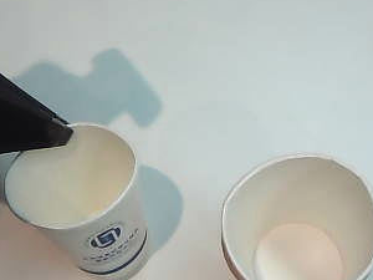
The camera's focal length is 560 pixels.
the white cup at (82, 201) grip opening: 88 mm
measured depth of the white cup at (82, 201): 356 mm
